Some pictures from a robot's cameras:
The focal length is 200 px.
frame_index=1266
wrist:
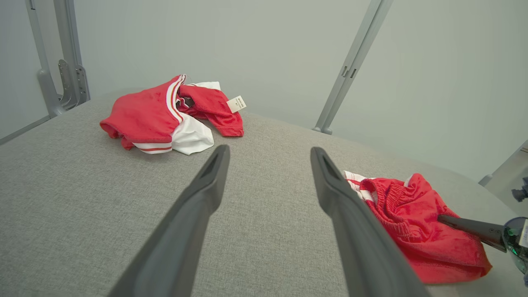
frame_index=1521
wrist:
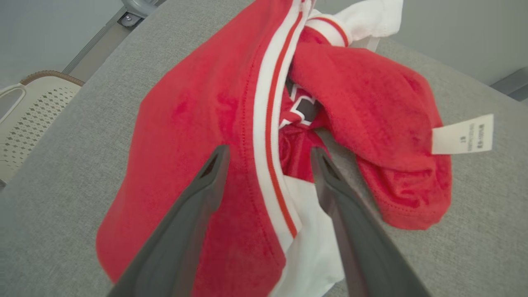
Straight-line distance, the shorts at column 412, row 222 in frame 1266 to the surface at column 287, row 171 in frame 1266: 18.3 centimeters.
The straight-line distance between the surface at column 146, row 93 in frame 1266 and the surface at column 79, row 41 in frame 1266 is 62.7 centimeters.
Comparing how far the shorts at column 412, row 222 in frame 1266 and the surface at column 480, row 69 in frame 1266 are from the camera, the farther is the surface at column 480, row 69 in frame 1266.
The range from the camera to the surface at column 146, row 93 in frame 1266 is 33.1 centimeters.
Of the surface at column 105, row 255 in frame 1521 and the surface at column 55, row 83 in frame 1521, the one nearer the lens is the surface at column 105, row 255 in frame 1521.
